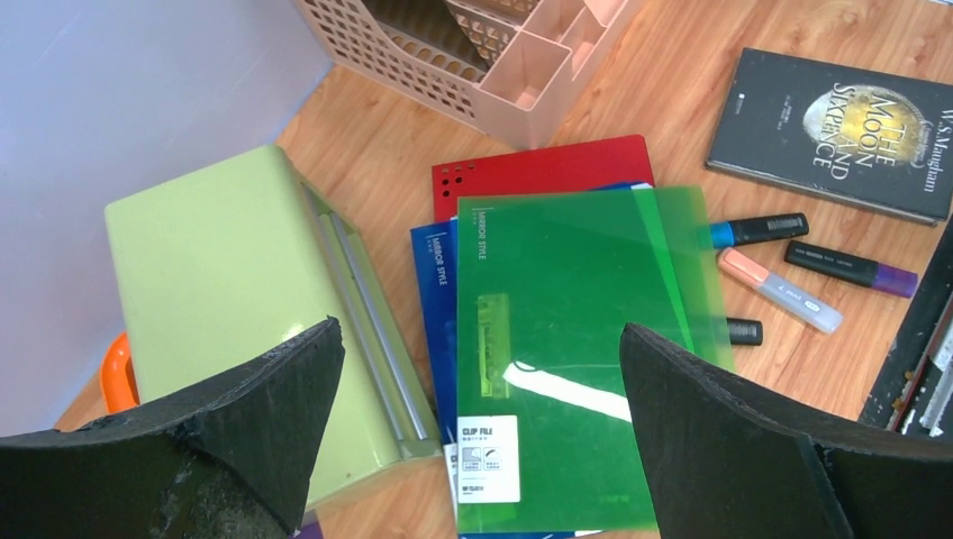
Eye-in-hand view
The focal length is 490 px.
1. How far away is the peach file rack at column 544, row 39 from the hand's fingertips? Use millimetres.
438
